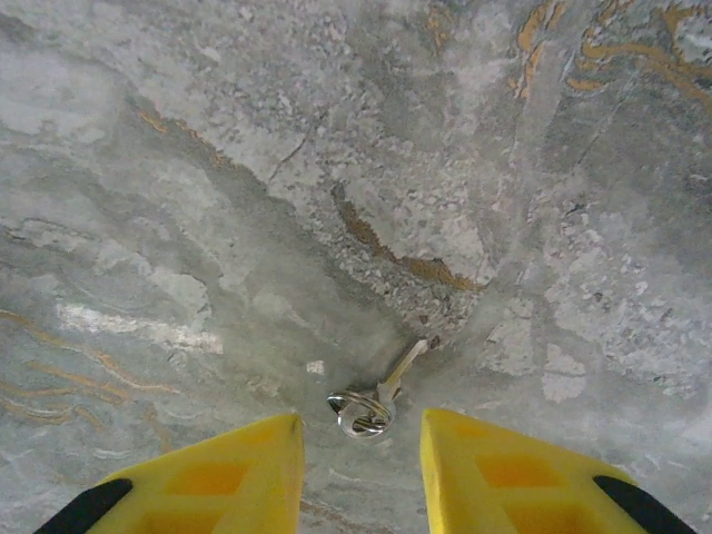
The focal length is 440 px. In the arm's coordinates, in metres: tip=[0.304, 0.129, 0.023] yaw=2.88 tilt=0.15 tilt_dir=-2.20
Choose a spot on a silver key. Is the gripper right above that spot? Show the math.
Silver key: at (367, 412)
Going straight down, the gripper lands at: (359, 399)
Offset right in the image ≈ 0.002 m
Offset up in the image ≈ -0.004 m
Image right, in the arm's axes = (cos(yaw), sin(yaw)) = (cos(2.88), sin(2.88)) = (-0.966, 0.259)
Image up, in the arm's axes = (-sin(yaw), cos(yaw)) = (-0.259, -0.966)
Move = offset right × image right + offset up × image up = 0.002 × (-0.966, 0.259) + (-0.004) × (-0.259, -0.966) = (-0.001, 0.004) m
Goal = tip + move = (0.304, 0.129) + (-0.001, 0.004) = (0.303, 0.133) m
Distance to move = √((-0.001)² + 0.004²) = 0.004 m
Lined up (within 0.02 m)? 0.004 < 0.02, so yes
